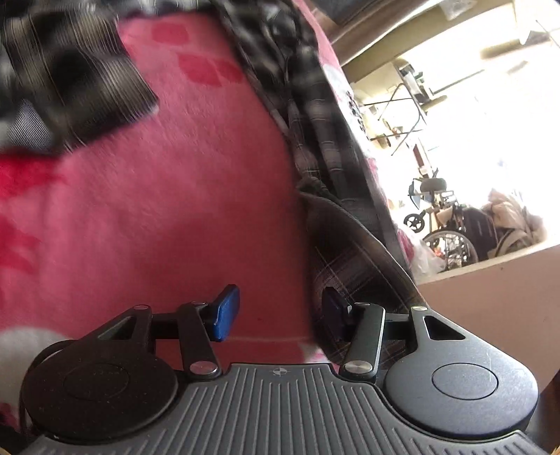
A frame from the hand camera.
nearest pick (the point at 390,20, the point at 437,180) ... the point at 390,20
the point at 472,124 camera depth ... 73 inches
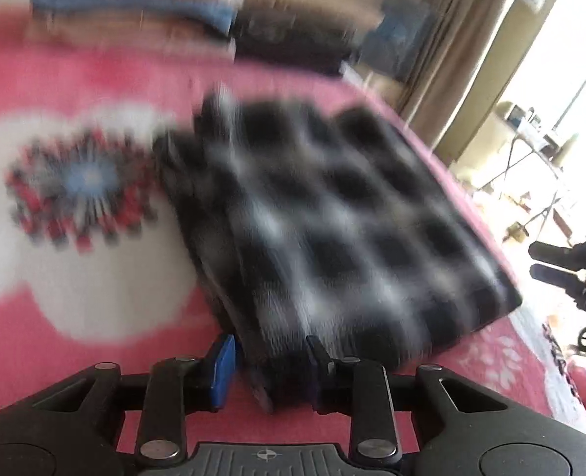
nearest pick (the point at 527,389, the point at 459,114) ... the point at 527,389
the point at 201,469 camera depth ... 2 inches
